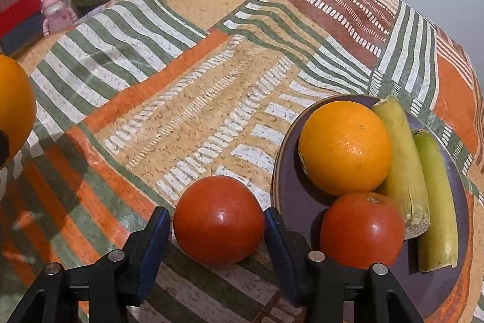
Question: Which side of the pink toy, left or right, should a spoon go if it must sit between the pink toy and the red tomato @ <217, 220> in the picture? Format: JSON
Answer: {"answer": "right"}

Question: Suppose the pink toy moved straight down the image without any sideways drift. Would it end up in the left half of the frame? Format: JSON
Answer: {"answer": "yes"}

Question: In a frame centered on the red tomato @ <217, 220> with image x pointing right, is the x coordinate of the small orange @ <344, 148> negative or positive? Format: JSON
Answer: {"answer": "positive"}

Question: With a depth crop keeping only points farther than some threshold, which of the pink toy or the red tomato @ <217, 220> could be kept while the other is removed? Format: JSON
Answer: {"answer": "the pink toy"}

